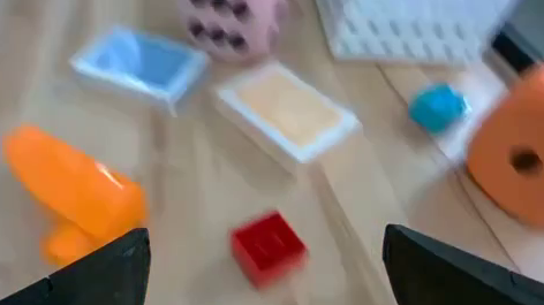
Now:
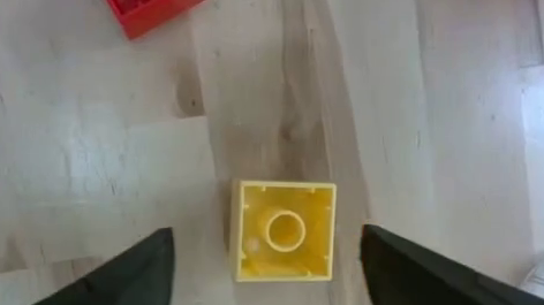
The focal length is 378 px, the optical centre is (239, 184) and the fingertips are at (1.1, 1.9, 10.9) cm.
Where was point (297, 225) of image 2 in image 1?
out of view
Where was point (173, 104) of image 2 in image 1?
out of view
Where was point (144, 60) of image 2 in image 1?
[265, 303]
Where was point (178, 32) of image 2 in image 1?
[284, 287]
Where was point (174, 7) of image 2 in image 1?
[281, 273]
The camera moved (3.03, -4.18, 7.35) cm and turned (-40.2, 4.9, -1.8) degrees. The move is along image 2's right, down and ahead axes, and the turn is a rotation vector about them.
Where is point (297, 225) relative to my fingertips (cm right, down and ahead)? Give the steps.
Match in image 1: out of view, so can't triangulate
Depth by eye ~ 12.7 cm
Right of the camera = (x - centre x) * depth / focal length = (297 - 239) * 12.7 / 378 = 1.9 cm
Down from the camera = (y - centre y) * depth / focal length = (225 - 184) * 12.7 / 378 = 1.4 cm
Offset = (right, down, depth) - fingertips = (1.9, 1.4, 12.7) - (1.1, 1.9, 10.9) = (0.8, -0.5, 1.8) cm
Between the fingers? no
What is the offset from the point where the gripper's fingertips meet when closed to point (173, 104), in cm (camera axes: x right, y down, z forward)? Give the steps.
Match in image 1: out of view, so can't triangulate
Depth by eye ~ 13.8 cm
Right of the camera = (x - centre x) * depth / focal length = (173 - 239) * 13.8 / 378 = -2.4 cm
Down from the camera = (y - centre y) * depth / focal length = (104 - 184) * 13.8 / 378 = -2.9 cm
Offset = (right, down, depth) - fingertips = (-2.4, -2.9, 13.8) - (1.1, 1.9, 10.9) = (-3.5, -4.8, 2.9) cm
Between the fingers? no
